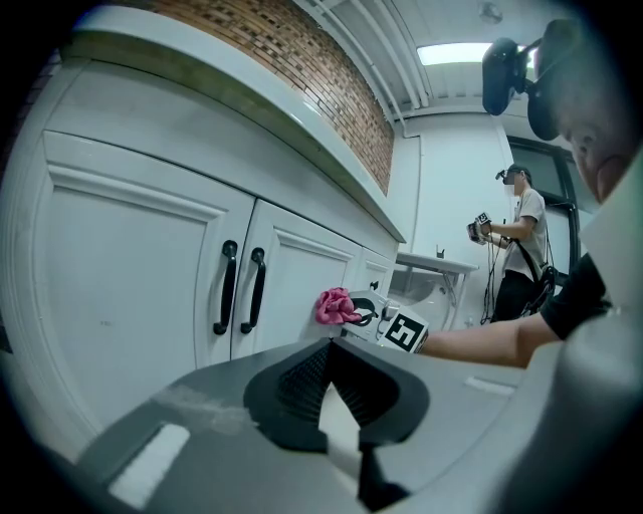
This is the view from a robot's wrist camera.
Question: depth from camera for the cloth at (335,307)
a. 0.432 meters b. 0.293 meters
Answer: b.

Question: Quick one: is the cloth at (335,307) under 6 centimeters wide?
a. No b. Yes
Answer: a.

